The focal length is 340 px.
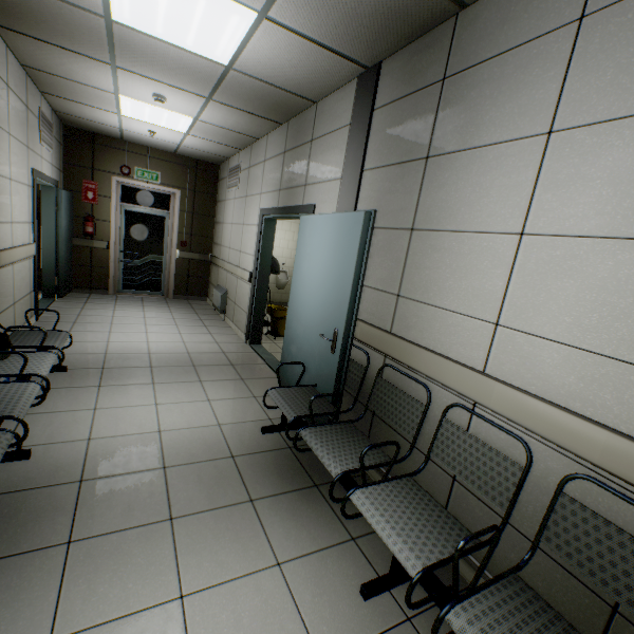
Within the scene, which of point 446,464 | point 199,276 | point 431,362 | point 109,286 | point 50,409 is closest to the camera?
point 446,464

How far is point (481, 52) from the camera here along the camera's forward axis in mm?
2030

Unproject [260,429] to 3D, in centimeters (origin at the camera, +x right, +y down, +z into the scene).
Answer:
(-53, 106, 315)

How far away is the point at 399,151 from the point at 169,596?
10.2ft

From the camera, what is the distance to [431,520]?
170 centimetres

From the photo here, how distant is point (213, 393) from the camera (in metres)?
3.72

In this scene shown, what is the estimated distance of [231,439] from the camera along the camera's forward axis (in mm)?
2930

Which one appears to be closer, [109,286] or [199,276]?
[109,286]

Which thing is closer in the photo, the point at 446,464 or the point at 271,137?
the point at 446,464

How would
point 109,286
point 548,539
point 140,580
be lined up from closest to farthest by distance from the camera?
point 548,539, point 140,580, point 109,286

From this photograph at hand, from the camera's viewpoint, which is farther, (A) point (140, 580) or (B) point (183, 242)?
(B) point (183, 242)

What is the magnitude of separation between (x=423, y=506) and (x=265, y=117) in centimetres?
473

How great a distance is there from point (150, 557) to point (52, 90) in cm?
607

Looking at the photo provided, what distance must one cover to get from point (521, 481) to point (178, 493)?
6.69 feet

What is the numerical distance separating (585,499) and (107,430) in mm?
3191

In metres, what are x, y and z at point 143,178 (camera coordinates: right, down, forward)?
(-3.79, -3.02, 7.43)

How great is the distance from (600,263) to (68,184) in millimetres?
8631

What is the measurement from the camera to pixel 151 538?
1878 mm

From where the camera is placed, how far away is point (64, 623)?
1.42 metres

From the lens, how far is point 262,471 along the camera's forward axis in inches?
101

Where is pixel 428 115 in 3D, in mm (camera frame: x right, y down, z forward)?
(773, -1396, 2371)

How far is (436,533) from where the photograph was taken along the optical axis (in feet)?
5.33

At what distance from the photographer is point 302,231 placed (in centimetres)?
378
